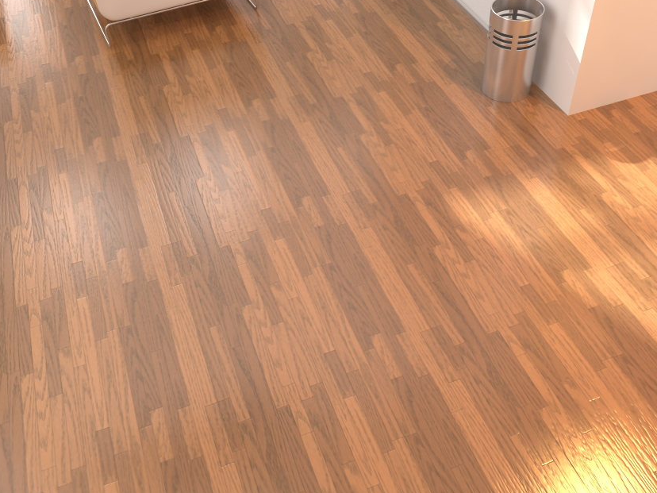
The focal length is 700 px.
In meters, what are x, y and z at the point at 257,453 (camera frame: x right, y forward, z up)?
(-0.23, 2.28, -0.66)

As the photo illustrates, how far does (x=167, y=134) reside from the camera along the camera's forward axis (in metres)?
3.44

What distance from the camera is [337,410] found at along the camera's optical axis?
7.77 ft

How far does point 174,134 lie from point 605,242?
2042 millimetres

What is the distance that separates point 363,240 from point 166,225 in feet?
2.77

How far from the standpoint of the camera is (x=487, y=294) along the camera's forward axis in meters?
2.66

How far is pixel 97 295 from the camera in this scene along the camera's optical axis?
2.77 m

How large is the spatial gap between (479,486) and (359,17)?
9.48 feet

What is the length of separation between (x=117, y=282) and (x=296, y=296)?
72 cm

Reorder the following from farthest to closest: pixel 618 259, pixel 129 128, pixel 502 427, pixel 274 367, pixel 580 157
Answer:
pixel 129 128 > pixel 580 157 > pixel 618 259 > pixel 274 367 > pixel 502 427

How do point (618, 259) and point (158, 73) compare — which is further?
point (158, 73)

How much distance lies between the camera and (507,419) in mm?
2306

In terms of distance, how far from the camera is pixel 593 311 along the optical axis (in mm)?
2582

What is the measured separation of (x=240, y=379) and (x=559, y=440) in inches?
42.6

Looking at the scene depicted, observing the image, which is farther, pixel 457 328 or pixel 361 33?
pixel 361 33

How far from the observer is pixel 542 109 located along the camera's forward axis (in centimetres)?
343

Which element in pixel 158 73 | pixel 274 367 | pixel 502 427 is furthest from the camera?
pixel 158 73

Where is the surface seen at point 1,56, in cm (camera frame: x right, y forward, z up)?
(-184, 401, 107)

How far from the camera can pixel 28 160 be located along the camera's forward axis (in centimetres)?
336

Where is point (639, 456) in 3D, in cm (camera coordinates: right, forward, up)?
(98, 219, -66)

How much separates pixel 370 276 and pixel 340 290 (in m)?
0.13

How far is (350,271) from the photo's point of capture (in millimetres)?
2782

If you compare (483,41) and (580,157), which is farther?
(483,41)
